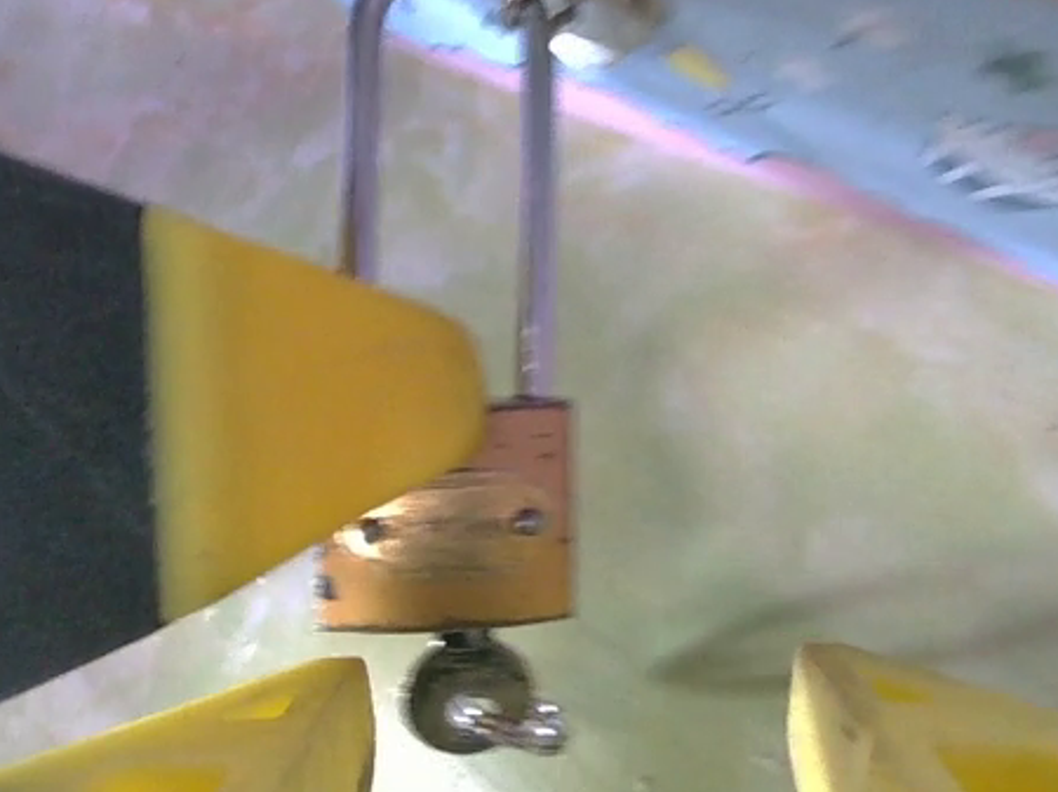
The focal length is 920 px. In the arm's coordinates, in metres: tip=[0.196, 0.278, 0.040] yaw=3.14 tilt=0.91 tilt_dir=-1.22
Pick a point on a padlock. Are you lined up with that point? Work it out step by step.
Padlock: pixel (466, 558)
Where the gripper would land if it went straight down: (675, 700)
Offset right in the image ≈ -0.012 m
Offset up in the image ≈ 0.015 m
Image right, in the arm's axes = (cos(yaw), sin(yaw)) = (cos(3.14), sin(3.14)) = (-1.000, 0.002)
Image up, in the arm's axes = (-sin(yaw), cos(yaw)) = (-0.002, -1.000)
Move = offset right · image right + offset up · image up = -0.012 · (-1.000, 0.002) + 0.015 · (-0.002, -1.000) = (0.012, -0.015) m
New position = tip + move = (0.196, 0.278) + (0.012, -0.015) = (0.208, 0.263) m
Length of the move = √(0.012² + (-0.015)²) = 0.019 m
Lined up (within 0.02 m)? 0.019 < 0.02, so yes
